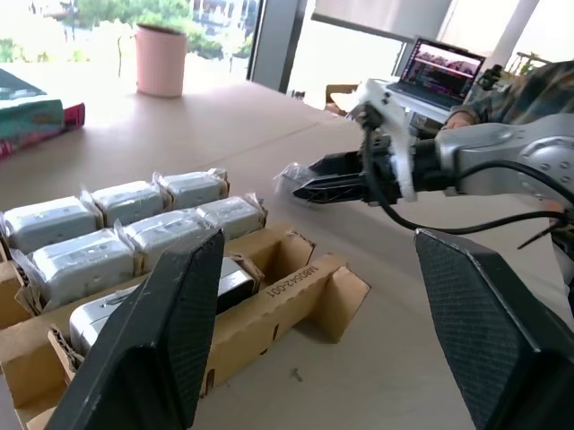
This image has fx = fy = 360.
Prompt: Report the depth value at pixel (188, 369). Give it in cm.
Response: 7.1

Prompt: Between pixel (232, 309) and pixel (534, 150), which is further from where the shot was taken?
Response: pixel (534, 150)

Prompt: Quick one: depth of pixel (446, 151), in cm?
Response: 29.3

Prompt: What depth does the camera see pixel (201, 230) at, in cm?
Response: 21.2

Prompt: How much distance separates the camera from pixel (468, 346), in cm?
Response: 7.4

